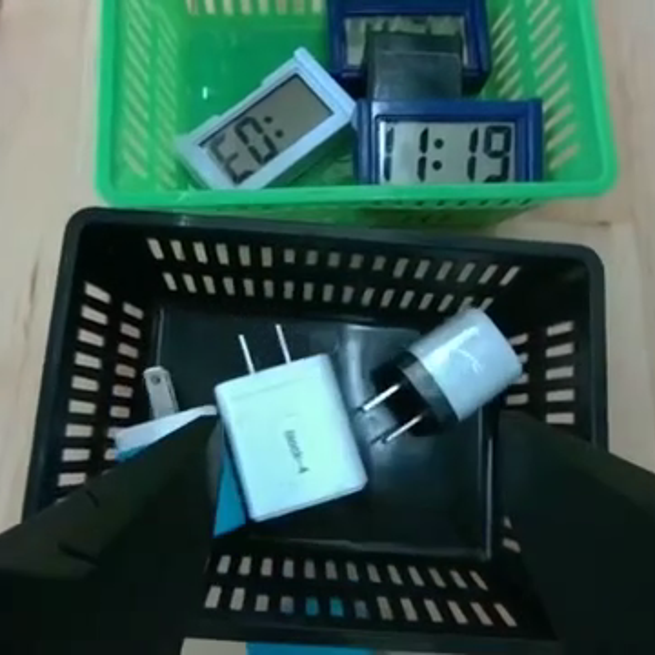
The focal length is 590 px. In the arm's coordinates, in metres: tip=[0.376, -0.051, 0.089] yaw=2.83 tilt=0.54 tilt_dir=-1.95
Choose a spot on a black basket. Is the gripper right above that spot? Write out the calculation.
Black basket: pixel (386, 570)
Going straight down, the gripper lands at: (333, 440)
Gap right in the picture ≈ 0.019 m
Gap up in the picture ≈ -0.041 m
Picture right, in the arm's axes = (cos(yaw), sin(yaw)) = (cos(2.83), sin(2.83)) = (-0.952, 0.307)
Picture up, in the arm's axes = (-sin(yaw), cos(yaw)) = (-0.307, -0.952)
Move = gap right * picture right + gap up * picture up = 0.019 * (-0.952, 0.307) + (-0.041) * (-0.307, -0.952) = (-0.006, 0.045) m
New position = tip + move = (0.376, -0.051) + (-0.006, 0.045) = (0.370, -0.006) m
Distance to move = sqrt((-0.006)^2 + 0.045^2) = 0.045 m
Lined up (within 0.02 m)? 0.045 >= 0.02, so no
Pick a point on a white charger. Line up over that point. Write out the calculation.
White charger: pixel (281, 403)
Going straight down, the gripper lands at: (333, 440)
Gap right in the picture ≈ -0.016 m
Gap up in the picture ≈ 0.012 m
Picture right, in the arm's axes = (cos(yaw), sin(yaw)) = (cos(2.83), sin(2.83)) = (-0.952, 0.307)
Picture up, in the arm's axes = (-sin(yaw), cos(yaw)) = (-0.307, -0.952)
Move = gap right * picture right + gap up * picture up = -0.016 * (-0.952, 0.307) + 0.012 * (-0.307, -0.952) = (0.012, -0.016) m
New position = tip + move = (0.376, -0.051) + (0.012, -0.016) = (0.388, -0.067) m
Distance to move = sqrt(0.012^2 + (-0.016)^2) = 0.02000 m
Lined up already (within 0.02 m)? 0.02000 >= 0.02, so no
